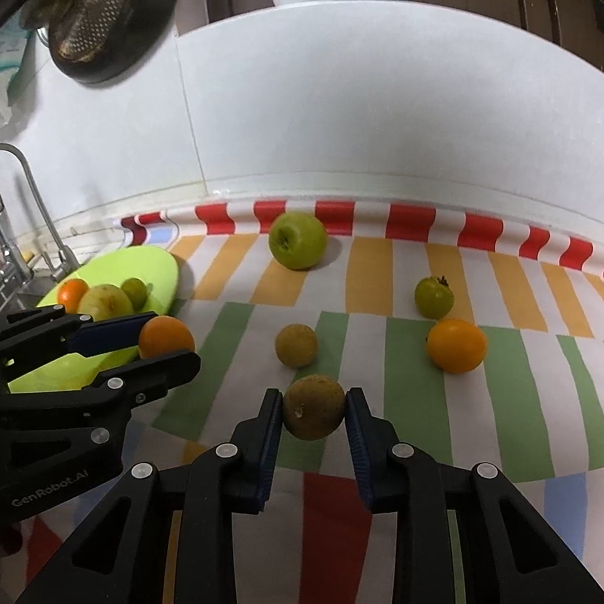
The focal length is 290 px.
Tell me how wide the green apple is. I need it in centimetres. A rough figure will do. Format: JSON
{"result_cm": 5}
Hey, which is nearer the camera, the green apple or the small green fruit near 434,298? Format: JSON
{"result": "small green fruit"}
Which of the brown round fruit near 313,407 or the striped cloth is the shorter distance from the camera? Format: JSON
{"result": "brown round fruit"}
